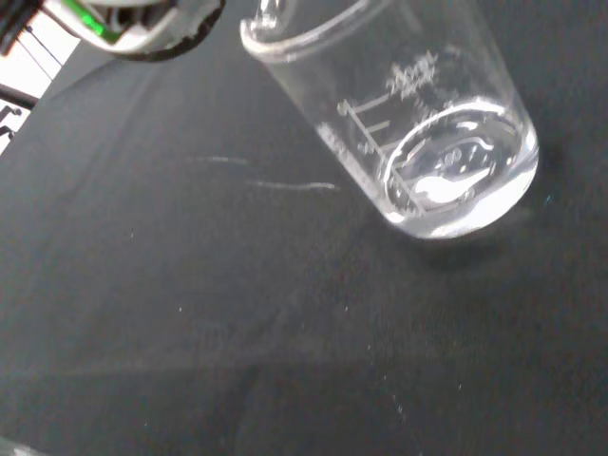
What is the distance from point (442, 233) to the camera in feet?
0.708

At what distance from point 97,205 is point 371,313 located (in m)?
0.272

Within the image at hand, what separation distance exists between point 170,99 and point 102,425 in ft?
0.902

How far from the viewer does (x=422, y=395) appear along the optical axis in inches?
7.27

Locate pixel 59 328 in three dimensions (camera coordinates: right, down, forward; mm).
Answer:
(-145, 58, 344)

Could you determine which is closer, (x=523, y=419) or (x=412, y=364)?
(x=523, y=419)

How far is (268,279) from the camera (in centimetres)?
26.2

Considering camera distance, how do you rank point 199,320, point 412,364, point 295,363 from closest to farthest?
point 412,364 → point 295,363 → point 199,320

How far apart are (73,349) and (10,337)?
7.9 cm

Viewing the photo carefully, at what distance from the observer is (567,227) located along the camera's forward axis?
192 millimetres

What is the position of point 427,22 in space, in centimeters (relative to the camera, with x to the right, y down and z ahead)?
(3.5, -6.0, 16.9)

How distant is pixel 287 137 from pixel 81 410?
0.579 ft

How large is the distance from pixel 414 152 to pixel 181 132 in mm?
253

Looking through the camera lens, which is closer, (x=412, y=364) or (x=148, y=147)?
(x=412, y=364)

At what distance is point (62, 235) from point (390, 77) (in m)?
0.323

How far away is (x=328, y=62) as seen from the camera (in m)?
0.170

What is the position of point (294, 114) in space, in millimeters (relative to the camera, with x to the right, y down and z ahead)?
(-7, -67, 338)

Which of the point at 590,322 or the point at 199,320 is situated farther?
the point at 199,320

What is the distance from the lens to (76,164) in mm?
493

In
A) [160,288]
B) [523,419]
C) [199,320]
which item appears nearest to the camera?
[523,419]

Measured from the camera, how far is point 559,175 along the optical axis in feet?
0.677

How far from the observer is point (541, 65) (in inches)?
9.64

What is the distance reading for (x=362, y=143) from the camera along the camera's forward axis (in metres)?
0.197
